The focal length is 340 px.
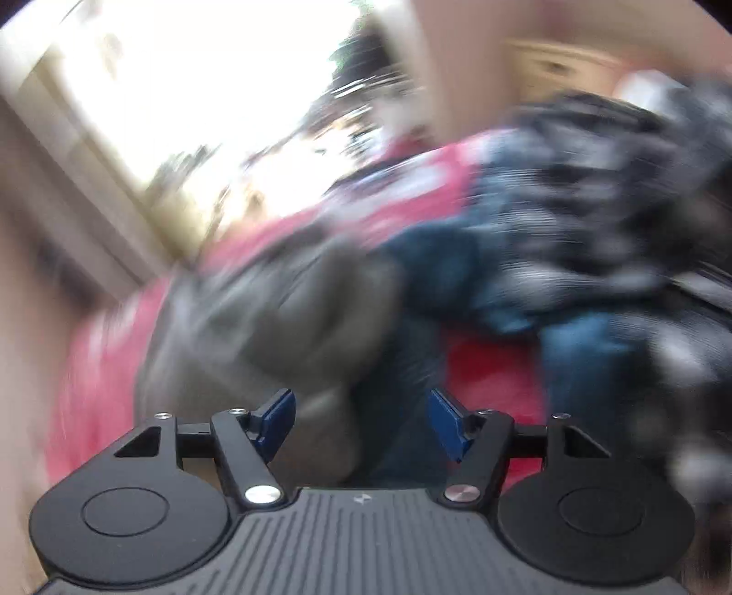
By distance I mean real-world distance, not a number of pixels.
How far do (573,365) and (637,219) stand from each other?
95 mm

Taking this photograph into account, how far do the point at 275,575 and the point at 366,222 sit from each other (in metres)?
0.448

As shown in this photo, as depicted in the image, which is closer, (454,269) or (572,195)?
(572,195)

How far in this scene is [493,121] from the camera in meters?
1.213

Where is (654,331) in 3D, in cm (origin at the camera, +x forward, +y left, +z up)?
(13.0, -15.1, -1.0)

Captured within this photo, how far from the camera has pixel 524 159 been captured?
0.835 feet

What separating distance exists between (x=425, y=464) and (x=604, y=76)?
1017 mm

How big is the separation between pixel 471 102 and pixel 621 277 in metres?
1.348

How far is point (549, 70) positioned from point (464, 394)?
45.20 inches

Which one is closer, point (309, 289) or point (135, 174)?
point (309, 289)

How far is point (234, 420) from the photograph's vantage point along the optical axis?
0.276 ft

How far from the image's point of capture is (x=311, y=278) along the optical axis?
0.816ft

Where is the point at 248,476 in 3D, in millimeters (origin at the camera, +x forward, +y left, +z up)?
(60, 24, -33)

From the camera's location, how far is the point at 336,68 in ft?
4.802

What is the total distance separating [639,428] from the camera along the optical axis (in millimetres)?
124

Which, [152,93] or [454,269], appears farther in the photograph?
[152,93]

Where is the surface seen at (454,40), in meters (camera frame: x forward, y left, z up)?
(0.972, -0.344, 1.045)

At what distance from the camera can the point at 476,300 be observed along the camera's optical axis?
11.15 inches

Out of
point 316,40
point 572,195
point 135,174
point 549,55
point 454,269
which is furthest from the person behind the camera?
point 316,40

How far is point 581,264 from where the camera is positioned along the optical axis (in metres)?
0.181

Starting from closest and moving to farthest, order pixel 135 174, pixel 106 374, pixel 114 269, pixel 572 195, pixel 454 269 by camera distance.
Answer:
1. pixel 572 195
2. pixel 454 269
3. pixel 106 374
4. pixel 114 269
5. pixel 135 174

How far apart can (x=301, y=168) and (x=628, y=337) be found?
2.227 metres

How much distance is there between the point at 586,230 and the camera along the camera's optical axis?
7.07 inches
